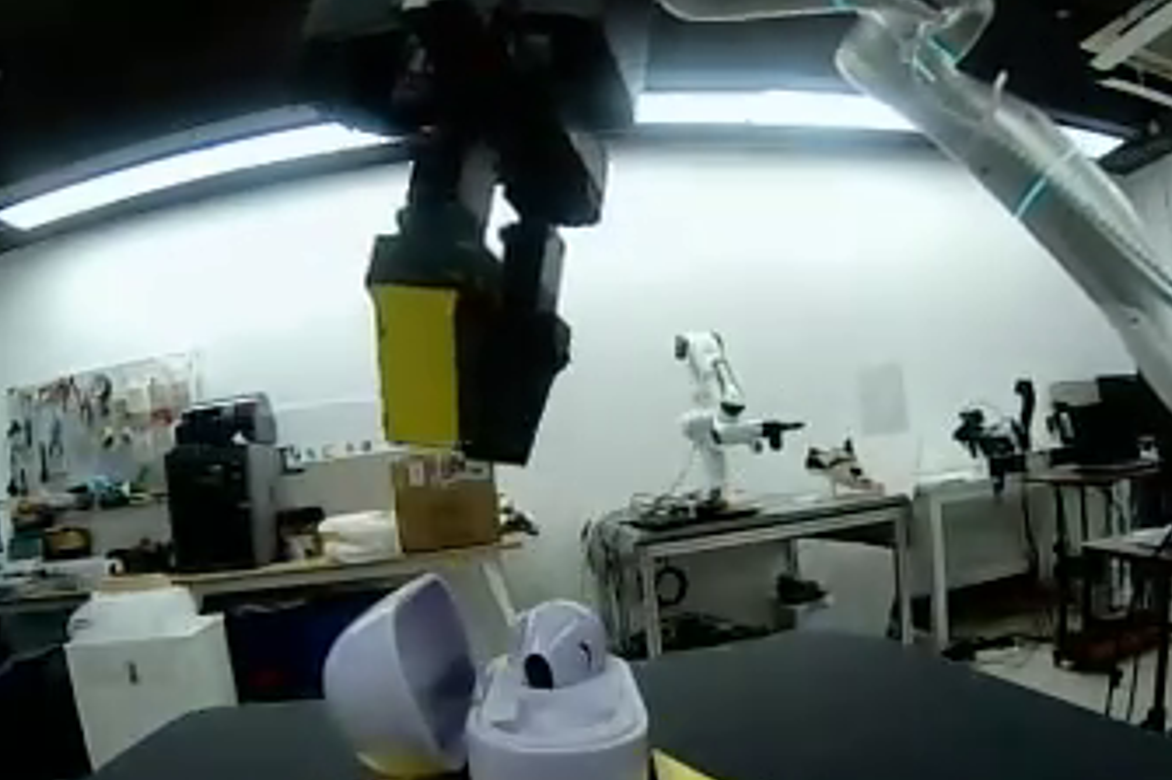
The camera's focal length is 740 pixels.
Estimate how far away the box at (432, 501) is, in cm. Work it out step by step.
True size ≈ 33.1 cm
Endpoints: (398, 506), (495, 494)
Size in the image = √((495 − 398)² + (506 − 494)²) = 98 px
Depth = focal length × true size ÷ size in the image = 740 × 33.1 ÷ 98 = 249.9 cm
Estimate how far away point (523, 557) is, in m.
3.008
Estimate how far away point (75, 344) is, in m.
2.964
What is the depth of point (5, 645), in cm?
277.4
